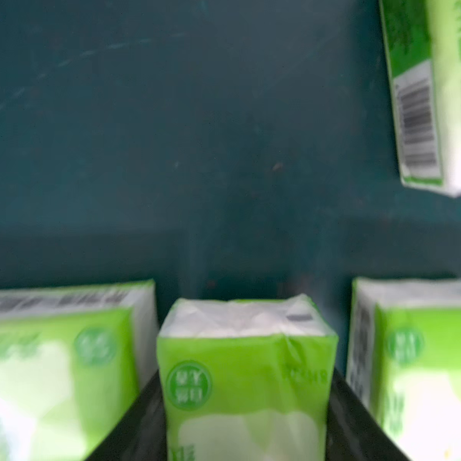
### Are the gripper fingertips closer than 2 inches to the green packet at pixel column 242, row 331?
yep

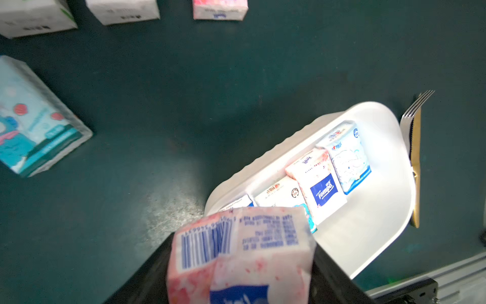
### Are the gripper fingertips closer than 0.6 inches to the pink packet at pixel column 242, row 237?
nope

